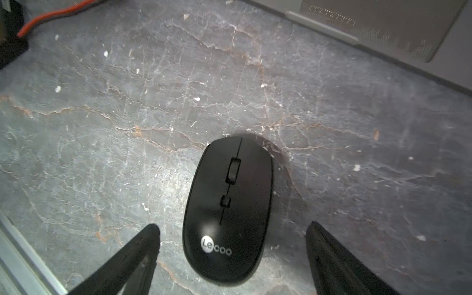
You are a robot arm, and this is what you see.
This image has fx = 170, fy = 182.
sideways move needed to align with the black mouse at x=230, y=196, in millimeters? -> 2 left
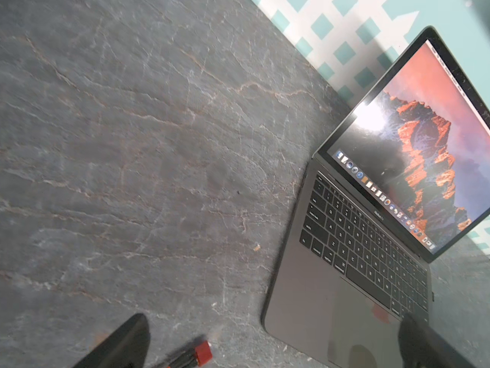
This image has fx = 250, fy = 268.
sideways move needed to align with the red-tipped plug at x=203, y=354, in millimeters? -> 52 left
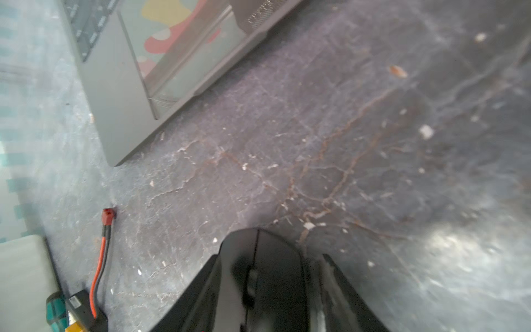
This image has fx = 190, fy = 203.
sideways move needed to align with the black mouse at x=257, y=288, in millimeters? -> 5 left
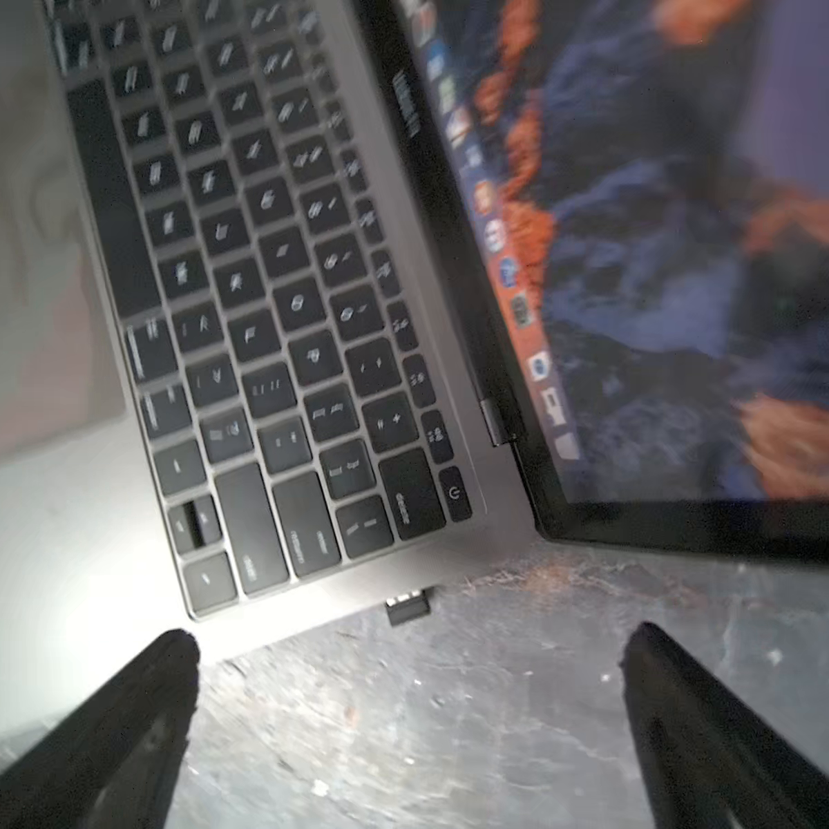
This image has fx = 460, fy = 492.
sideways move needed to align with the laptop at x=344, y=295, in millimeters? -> 25 left
